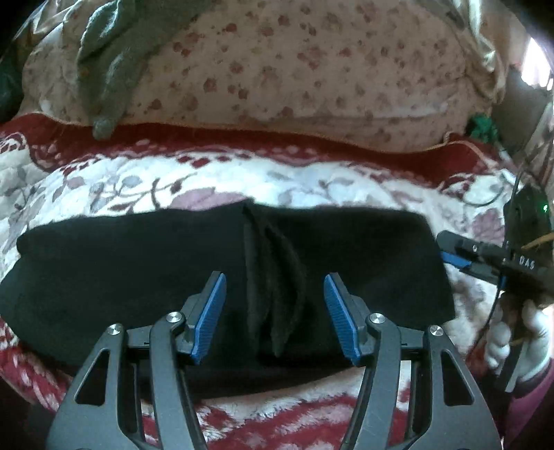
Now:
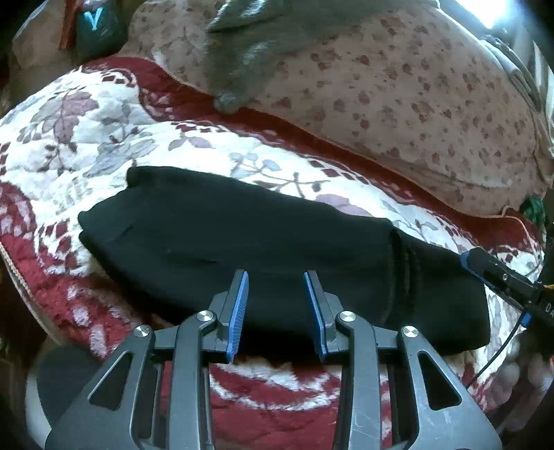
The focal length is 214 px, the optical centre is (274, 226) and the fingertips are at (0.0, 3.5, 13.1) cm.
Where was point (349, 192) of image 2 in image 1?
[219, 178]
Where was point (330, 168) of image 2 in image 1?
[202, 157]
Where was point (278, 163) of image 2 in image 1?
[139, 176]
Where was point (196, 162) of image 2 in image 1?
[67, 207]
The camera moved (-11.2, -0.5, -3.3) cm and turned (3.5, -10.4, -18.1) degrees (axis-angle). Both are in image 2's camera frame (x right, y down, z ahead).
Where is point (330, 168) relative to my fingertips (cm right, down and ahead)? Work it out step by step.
In image 1: (202, 157)
Lens distortion: too large to triangulate
Depth ≈ 33.9 cm
Right of the camera ≈ 9.4 cm
Down from the camera ≈ -9.8 cm
Offset = (right, down, depth) - fingertips = (9.4, -9.8, 33.9) - (0.0, 3.5, 13.1) = (9.4, -13.3, 20.8) cm
Between the fingers? no
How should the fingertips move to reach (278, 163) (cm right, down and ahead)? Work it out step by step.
In image 1: (139, 176)
Lens distortion: too large to triangulate
Depth ≈ 30.2 cm
Right of the camera ≈ 0.6 cm
Down from the camera ≈ -9.1 cm
Offset = (right, down, depth) - fingertips = (0.6, -9.1, 30.2) - (0.0, 3.5, 13.1) = (0.6, -12.6, 17.1) cm
Between the fingers? no
